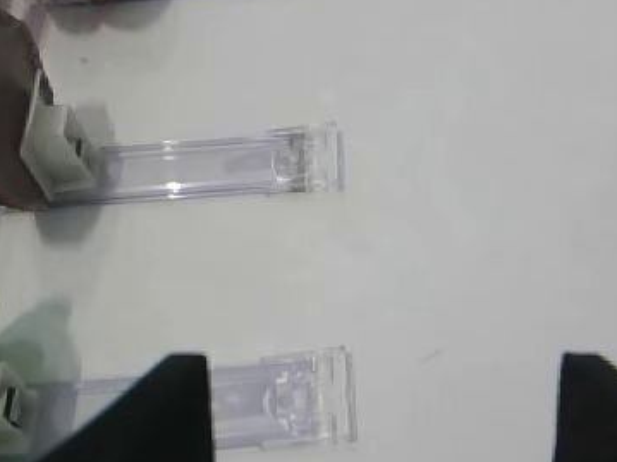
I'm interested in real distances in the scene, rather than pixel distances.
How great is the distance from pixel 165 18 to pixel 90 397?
23.1cm

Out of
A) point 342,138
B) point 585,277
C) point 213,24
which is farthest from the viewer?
point 213,24

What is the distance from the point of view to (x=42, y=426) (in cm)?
34.8

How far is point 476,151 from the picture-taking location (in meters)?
0.406

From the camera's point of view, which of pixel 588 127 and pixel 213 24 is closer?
pixel 588 127

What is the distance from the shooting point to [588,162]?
1.295 ft

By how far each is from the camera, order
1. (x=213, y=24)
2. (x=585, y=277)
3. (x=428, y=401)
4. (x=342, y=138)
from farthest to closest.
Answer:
(x=213, y=24) > (x=342, y=138) > (x=585, y=277) > (x=428, y=401)

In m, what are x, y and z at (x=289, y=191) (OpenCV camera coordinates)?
(-0.009, -0.019, 0.404)

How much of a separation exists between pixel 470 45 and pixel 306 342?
196mm

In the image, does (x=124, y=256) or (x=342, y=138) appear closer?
(x=124, y=256)

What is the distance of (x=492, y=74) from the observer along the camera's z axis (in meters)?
0.435

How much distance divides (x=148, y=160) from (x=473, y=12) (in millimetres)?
196

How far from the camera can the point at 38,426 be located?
34.8cm

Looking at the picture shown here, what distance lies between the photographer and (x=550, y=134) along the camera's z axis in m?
0.407

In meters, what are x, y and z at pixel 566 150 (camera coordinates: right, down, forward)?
(0.126, -0.040, 0.400)

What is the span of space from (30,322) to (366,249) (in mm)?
150

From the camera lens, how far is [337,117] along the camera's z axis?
42.9 cm

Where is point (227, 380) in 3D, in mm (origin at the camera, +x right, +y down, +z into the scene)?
(-33, 62, 350)

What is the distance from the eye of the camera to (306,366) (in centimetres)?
35.0

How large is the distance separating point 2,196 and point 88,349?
7.3cm

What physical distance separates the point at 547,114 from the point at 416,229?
0.319 feet

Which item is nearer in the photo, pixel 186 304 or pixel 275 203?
pixel 186 304

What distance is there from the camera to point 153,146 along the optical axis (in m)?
0.430
